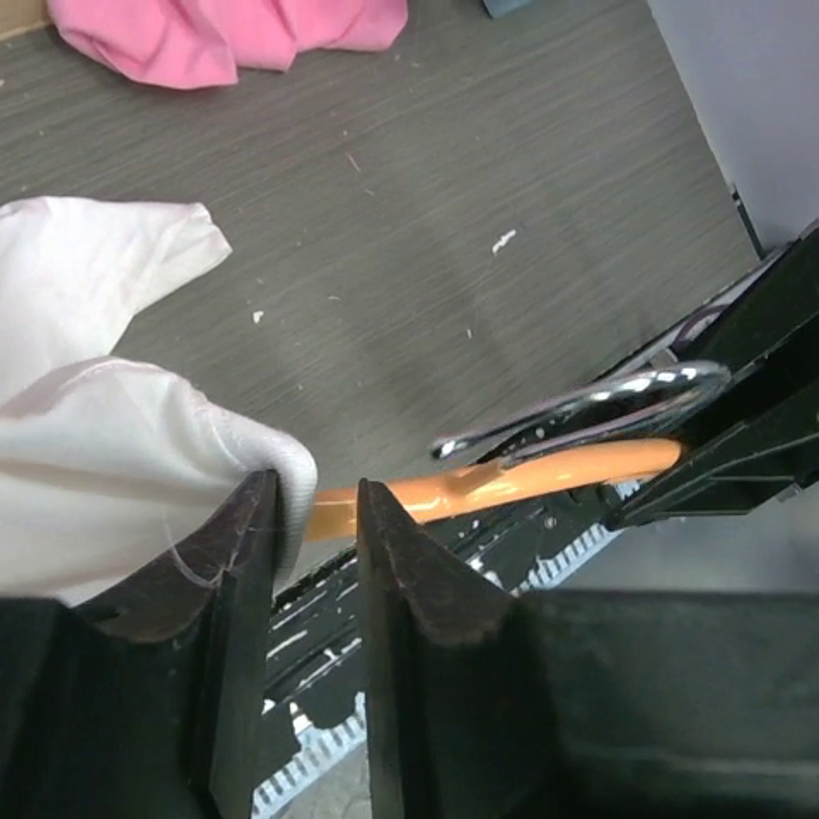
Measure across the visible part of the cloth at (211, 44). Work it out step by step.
Actual size ≈ 24.8 cm
Edge pixels: (72, 44), (389, 44)
Size in the image = 389 − 72 = 317 px
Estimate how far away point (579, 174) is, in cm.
62.0
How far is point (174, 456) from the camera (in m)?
0.155
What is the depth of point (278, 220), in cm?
52.0
